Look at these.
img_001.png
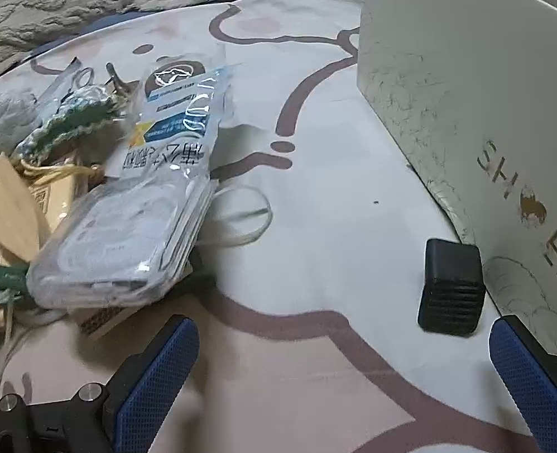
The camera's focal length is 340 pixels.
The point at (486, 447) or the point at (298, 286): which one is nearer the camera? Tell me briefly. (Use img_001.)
Looks like the point at (486, 447).
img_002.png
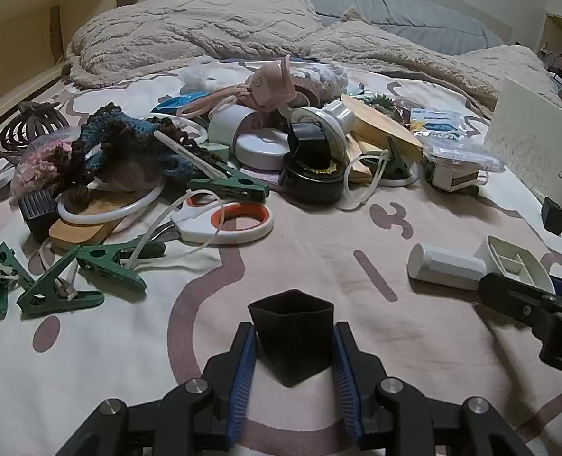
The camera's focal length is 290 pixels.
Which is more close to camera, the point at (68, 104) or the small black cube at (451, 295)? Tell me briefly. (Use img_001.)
The small black cube at (451, 295).
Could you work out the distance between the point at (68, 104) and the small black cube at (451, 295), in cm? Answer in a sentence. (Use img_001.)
That's roughly 24.0 cm.
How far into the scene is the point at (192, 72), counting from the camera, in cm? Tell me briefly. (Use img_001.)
Maybe 22.0 cm.
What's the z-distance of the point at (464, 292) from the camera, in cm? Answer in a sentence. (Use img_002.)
It's roughly 14.3 cm from the lens.
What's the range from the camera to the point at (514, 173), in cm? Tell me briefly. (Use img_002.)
Depth: 28.5 cm.
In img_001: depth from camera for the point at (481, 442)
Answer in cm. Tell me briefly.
Around 9.3 cm.
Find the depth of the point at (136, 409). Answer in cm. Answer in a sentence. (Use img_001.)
It's roughly 7.3 cm from the lens.
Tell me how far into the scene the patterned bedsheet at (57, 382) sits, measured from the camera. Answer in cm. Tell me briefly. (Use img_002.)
Roughly 8.6 cm from the viewpoint.
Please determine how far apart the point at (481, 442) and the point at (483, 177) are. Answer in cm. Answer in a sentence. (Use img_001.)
That's roughly 10.5 cm.
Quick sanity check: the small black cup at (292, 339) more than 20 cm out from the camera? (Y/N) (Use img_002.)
N
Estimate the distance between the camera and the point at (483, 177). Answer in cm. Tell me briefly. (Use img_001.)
Maybe 11.7 cm.
